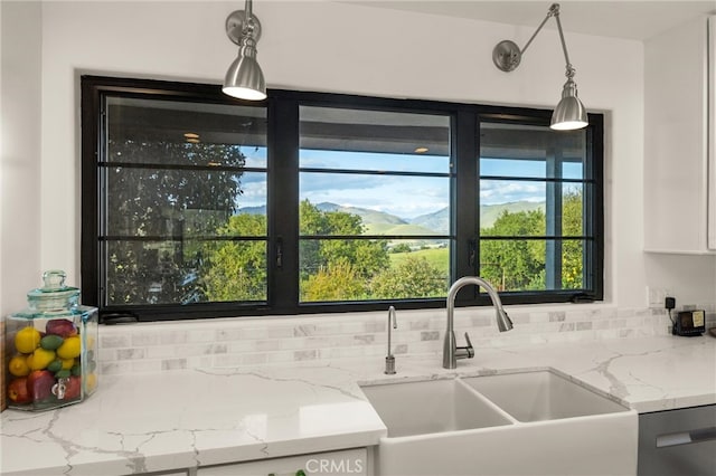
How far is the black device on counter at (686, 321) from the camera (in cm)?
225.8
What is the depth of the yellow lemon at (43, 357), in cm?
131.8
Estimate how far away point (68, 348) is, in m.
1.350
